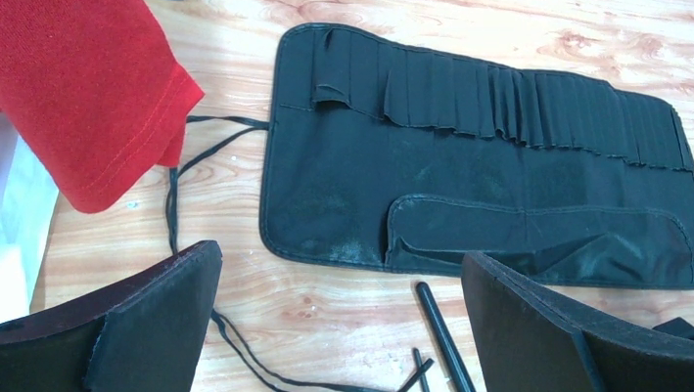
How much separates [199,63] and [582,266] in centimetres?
38.4

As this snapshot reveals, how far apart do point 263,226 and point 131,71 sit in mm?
176

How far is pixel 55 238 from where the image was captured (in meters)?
0.287

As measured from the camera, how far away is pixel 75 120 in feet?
0.508

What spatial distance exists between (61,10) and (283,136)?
22.5cm

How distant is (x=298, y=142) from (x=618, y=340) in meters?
0.304

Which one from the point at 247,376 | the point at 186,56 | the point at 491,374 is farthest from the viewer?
the point at 186,56

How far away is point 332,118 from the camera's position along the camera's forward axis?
367mm

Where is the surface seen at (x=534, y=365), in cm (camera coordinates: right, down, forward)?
(4.1, 3.7, 9.1)

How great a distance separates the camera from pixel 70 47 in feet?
0.454

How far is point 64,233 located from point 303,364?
0.633ft

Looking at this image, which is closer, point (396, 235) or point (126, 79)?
point (126, 79)

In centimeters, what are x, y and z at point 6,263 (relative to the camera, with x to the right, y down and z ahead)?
(-21.1, 4.2, 25.5)

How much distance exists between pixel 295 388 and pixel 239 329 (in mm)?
58

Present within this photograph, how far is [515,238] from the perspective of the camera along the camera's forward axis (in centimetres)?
37.0

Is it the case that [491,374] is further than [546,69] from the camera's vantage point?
No

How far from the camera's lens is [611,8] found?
0.525 meters

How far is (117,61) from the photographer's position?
158mm

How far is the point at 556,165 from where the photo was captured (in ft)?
1.362

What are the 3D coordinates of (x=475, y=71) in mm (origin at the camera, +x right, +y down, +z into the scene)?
(128, -124, 425)

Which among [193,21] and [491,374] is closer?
[491,374]

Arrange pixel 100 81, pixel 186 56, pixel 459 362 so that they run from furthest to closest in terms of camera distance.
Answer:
1. pixel 186 56
2. pixel 459 362
3. pixel 100 81

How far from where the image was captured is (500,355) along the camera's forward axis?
11.0cm
